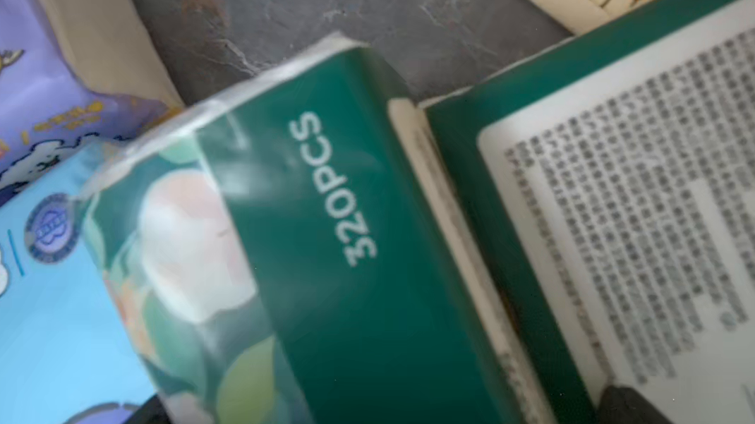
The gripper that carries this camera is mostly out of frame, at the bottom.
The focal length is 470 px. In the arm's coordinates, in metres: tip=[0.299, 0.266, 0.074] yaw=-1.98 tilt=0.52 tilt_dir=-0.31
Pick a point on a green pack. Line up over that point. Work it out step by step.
Green pack: pixel (316, 270)
Going straight down, the gripper lands at: (396, 413)
Gap right in the picture ≈ -0.011 m
Gap up in the picture ≈ 0.032 m
Picture right, in the arm's axes = (cos(yaw), sin(yaw)) = (cos(-1.98), sin(-1.98)) = (-0.398, -0.917)
Picture up, in the arm's axes = (-sin(yaw), cos(yaw)) = (0.917, -0.398)
Move = gap right × picture right + gap up × picture up = -0.011 × (-0.398, -0.917) + 0.032 × (0.917, -0.398) = (0.034, -0.003) m
Goal = tip + move = (0.299, 0.266) + (0.034, -0.003) = (0.333, 0.263) m
Distance to move = √(0.034² + (-0.003)²) = 0.034 m
Lined up before the move (within 0.02 m)? 0.034 ≥ 0.02, so no
